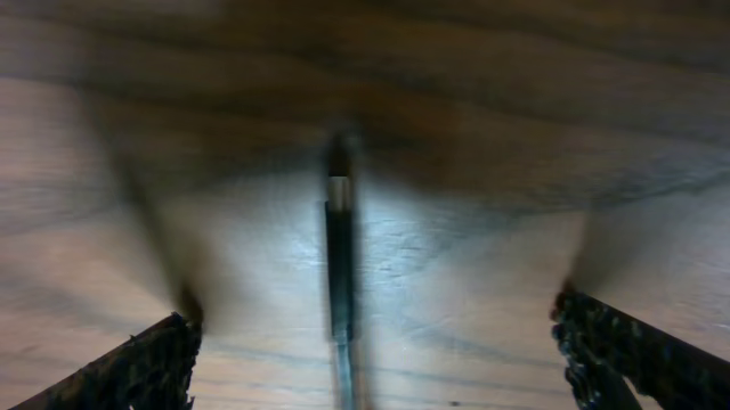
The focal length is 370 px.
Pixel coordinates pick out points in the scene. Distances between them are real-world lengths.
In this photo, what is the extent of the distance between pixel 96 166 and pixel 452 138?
0.07 m

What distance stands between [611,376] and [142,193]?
0.10 m

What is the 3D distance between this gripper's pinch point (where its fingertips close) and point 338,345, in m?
0.009

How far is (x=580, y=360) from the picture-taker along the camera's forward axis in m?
0.08

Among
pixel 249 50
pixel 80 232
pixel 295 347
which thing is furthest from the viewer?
pixel 295 347

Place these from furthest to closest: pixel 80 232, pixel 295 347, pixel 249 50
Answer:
pixel 295 347 → pixel 80 232 → pixel 249 50

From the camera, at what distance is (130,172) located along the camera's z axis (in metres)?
0.07

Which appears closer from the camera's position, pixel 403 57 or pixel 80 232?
pixel 403 57

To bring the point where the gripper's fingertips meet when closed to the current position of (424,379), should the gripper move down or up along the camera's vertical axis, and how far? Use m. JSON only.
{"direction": "down", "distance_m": 0.017}

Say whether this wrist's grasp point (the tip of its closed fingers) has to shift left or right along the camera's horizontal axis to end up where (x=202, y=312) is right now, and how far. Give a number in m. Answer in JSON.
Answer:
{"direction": "left", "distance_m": 0.040}

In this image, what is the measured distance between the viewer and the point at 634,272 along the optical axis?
0.278 feet

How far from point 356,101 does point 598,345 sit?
0.239ft

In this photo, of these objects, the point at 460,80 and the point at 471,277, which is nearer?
the point at 460,80

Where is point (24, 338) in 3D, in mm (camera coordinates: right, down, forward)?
(-93, 37, 101)

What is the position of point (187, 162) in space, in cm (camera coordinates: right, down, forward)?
(-3.4, -0.8, 7.1)

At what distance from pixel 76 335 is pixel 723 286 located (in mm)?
164

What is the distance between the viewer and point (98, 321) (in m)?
0.10

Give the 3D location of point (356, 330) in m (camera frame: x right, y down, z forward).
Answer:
(-0.001, 0.033, 0.097)

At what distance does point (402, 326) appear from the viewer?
0.315 feet

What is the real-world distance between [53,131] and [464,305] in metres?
0.10

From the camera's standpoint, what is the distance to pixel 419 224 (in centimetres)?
7.9

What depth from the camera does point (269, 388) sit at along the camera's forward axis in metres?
0.11

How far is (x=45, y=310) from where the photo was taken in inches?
3.72

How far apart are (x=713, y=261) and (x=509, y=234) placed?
4.8 cm

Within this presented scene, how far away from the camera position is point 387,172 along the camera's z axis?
0.236 feet

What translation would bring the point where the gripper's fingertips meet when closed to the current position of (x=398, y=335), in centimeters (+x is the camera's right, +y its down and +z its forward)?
(1.0, 0.0, 0.3)

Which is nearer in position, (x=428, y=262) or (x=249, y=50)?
(x=249, y=50)
